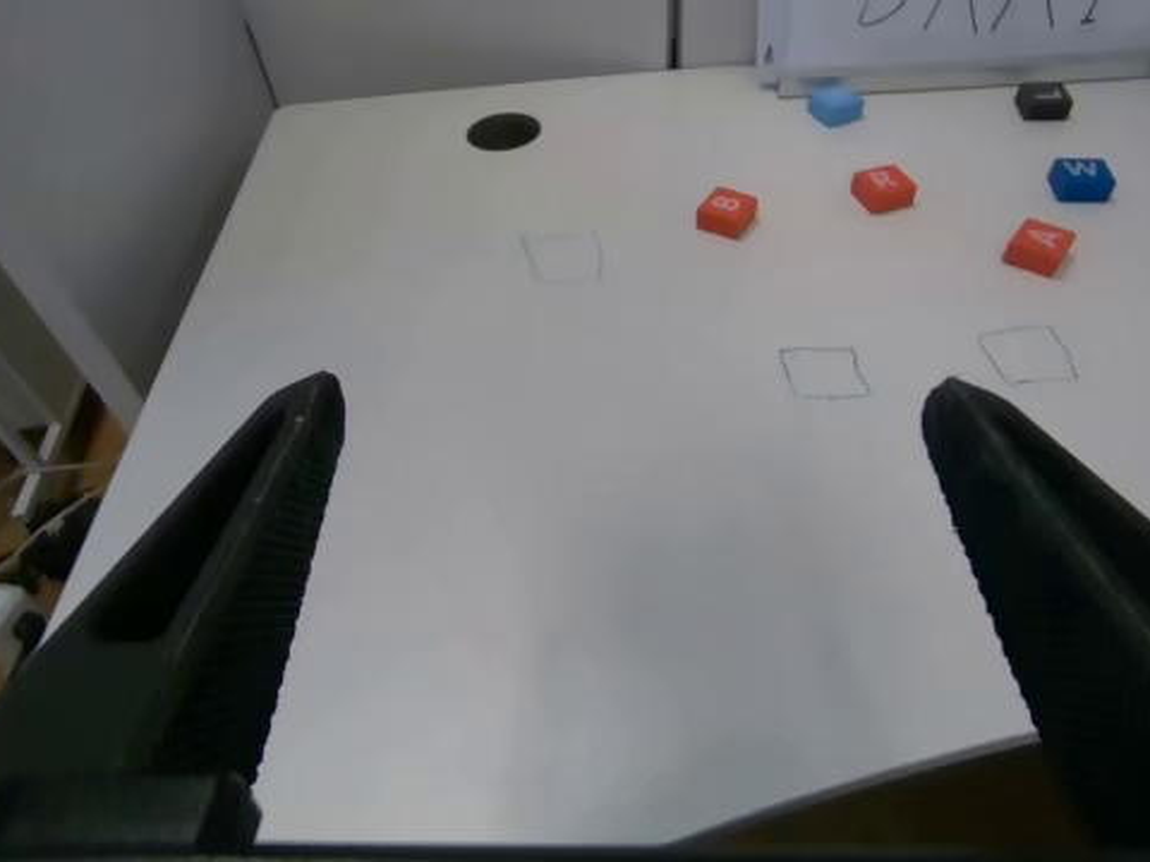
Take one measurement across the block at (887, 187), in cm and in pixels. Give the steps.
True size ≈ 3.5 cm
Endpoints: (855, 196), (911, 182)
Size in pixels = sqrt((911 - 855)^2 + (196 - 182)^2) = 58 px
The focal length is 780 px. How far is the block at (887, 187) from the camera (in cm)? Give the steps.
Depth = focal length * true size / size in pixels = 780 * 3.5 / 58 = 47.1 cm
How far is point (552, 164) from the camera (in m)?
0.579
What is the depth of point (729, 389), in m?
0.415
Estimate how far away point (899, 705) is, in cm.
29.9
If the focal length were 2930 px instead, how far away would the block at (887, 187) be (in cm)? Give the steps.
Depth = focal length * true size / size in pixels = 2930 * 3.5 / 58 = 176.8 cm
